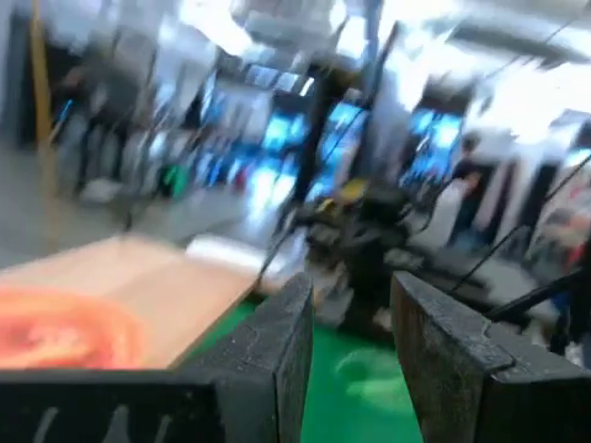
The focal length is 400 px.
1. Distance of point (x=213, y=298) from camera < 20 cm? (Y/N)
N.
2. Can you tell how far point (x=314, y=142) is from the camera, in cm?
116.5 cm.
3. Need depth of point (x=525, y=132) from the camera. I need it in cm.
387.1 cm.
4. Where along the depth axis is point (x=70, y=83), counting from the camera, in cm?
379.1 cm.
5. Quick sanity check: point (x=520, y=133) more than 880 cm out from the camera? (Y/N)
N.
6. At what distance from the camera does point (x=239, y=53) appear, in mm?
4863 mm.
